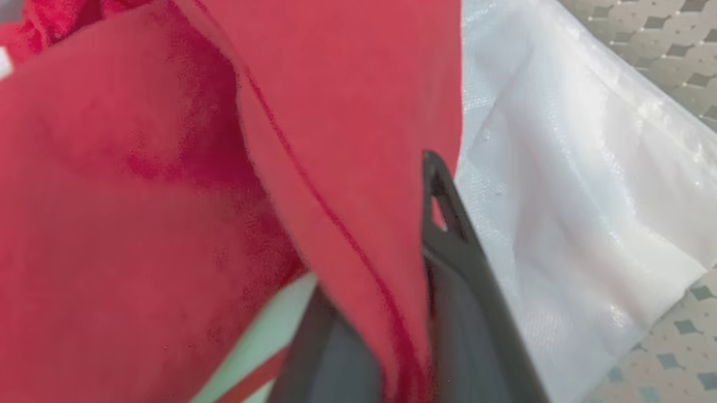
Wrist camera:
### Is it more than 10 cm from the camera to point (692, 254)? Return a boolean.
true

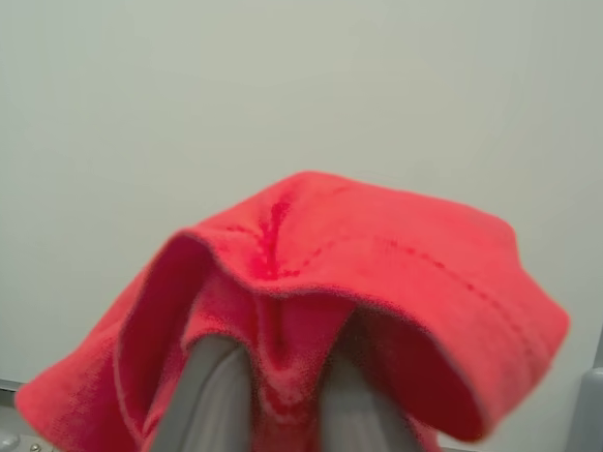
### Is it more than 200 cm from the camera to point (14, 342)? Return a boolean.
false

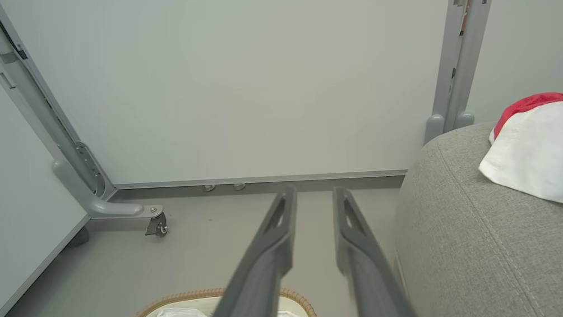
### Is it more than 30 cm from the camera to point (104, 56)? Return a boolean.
true

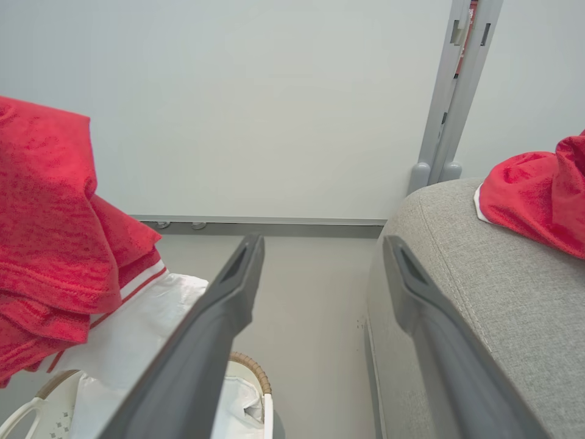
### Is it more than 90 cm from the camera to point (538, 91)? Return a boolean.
false

